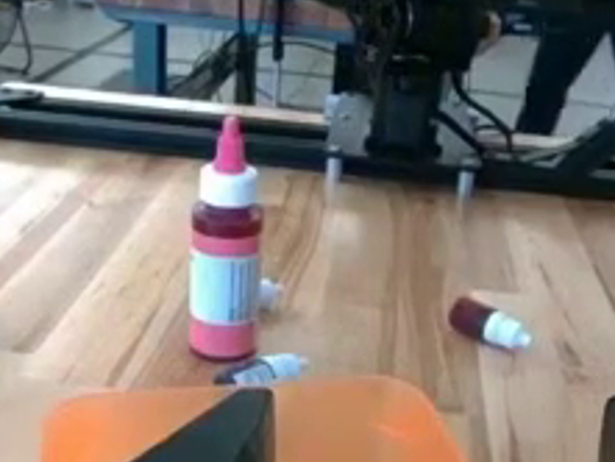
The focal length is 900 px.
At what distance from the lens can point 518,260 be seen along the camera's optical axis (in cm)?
61.6

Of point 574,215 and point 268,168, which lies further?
point 268,168

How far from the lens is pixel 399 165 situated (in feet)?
2.492

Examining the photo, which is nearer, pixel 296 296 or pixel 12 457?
pixel 12 457

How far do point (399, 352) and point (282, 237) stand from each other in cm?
17.0

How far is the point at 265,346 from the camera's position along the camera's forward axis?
480 mm

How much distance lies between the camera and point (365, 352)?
0.483 metres

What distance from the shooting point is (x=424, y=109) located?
29.16 inches

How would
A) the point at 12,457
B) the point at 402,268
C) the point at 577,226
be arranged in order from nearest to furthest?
1. the point at 12,457
2. the point at 402,268
3. the point at 577,226

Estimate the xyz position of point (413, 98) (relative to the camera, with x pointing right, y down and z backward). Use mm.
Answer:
(87, -107, -738)

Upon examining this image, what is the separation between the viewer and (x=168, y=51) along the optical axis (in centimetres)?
216.4

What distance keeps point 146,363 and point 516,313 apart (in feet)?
0.733

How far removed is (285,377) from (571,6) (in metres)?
0.289

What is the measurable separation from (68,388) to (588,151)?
48.9 centimetres

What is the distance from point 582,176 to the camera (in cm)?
75.2

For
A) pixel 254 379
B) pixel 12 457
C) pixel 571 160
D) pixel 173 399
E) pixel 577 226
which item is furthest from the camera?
pixel 571 160

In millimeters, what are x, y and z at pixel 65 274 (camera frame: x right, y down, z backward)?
(-144, 27, -553)

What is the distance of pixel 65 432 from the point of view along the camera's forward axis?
0.288 metres

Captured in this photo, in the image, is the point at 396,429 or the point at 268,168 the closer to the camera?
the point at 396,429

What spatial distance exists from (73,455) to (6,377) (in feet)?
0.537

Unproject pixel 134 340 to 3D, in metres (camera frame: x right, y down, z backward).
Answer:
(-0.090, 0.058, -0.479)

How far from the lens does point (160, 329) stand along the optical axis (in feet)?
1.621

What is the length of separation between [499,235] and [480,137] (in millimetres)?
153
